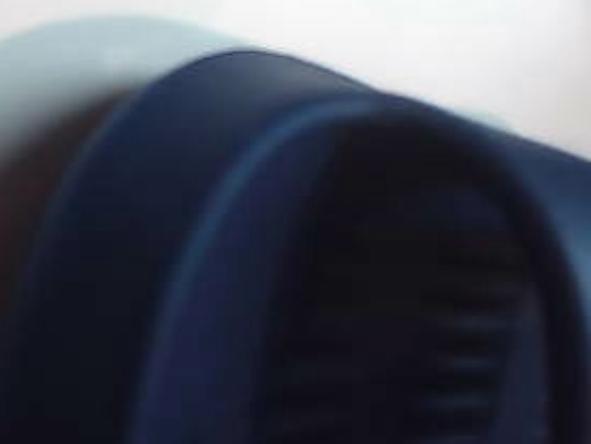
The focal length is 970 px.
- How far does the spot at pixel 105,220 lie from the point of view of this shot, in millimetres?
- 98mm.
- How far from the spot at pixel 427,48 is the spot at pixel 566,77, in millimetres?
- Best guess: 63mm.
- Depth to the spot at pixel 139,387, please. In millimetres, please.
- About 91mm from the camera.
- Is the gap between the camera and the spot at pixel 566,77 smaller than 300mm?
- yes
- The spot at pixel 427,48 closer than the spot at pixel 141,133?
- no
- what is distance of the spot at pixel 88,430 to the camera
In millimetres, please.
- Around 91mm.
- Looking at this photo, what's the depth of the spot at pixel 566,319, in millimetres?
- That's 116mm.
